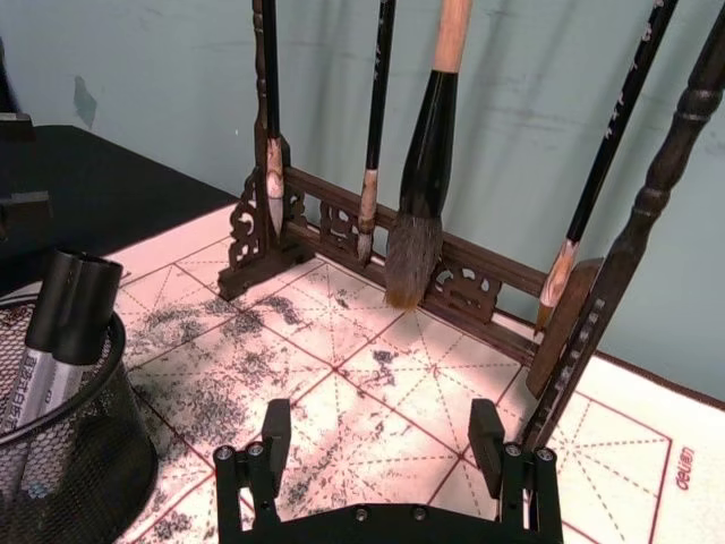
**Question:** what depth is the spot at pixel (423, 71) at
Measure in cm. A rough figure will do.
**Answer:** 35 centimetres

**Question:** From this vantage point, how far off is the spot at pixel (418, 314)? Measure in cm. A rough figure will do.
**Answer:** 37 centimetres

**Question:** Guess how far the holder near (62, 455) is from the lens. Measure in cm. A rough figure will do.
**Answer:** 17 centimetres

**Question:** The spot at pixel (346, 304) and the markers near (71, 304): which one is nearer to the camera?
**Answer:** the markers near (71, 304)

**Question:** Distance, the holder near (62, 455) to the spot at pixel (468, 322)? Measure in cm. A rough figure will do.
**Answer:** 21 centimetres

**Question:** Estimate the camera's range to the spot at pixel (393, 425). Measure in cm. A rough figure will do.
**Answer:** 28 centimetres

